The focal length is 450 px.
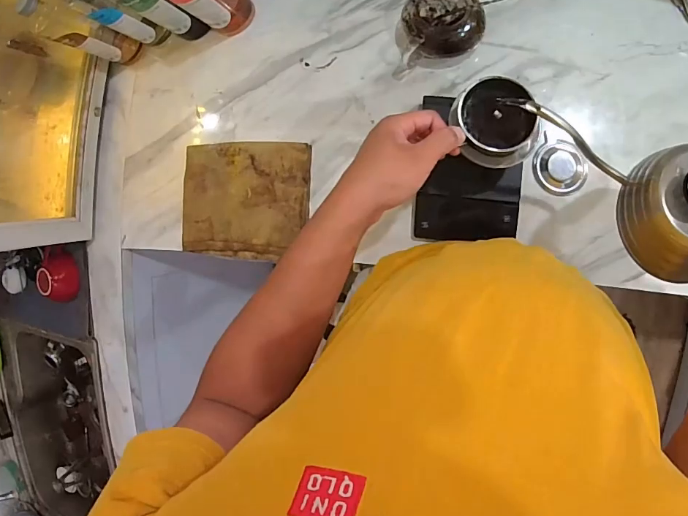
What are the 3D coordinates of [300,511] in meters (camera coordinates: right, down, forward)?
(-0.020, 0.101, 0.161)

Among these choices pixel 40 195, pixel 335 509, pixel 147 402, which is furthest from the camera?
pixel 147 402

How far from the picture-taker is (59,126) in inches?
23.26

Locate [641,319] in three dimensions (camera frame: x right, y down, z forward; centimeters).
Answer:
(90.4, 17.2, 115.1)

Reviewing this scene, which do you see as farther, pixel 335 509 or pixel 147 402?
pixel 147 402

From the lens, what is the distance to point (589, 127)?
502 millimetres

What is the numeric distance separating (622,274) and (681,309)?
1.003 m

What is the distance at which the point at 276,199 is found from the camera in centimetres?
62.0

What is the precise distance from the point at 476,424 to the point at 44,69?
0.782 m

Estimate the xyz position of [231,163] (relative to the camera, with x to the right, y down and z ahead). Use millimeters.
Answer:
(-164, -138, 631)

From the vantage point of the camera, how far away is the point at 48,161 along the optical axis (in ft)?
1.902

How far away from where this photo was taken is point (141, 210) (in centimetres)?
68.4

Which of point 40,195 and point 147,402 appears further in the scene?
point 147,402

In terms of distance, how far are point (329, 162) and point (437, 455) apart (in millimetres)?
475

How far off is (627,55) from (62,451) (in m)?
1.490

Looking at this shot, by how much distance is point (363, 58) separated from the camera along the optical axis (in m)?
0.579

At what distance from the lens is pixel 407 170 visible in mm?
380

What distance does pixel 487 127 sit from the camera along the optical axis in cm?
40.1

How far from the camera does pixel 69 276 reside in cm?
72.1

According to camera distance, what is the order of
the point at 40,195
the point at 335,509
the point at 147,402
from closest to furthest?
the point at 335,509
the point at 40,195
the point at 147,402

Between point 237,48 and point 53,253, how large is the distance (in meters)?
0.488

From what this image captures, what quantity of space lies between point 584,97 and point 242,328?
0.499 metres
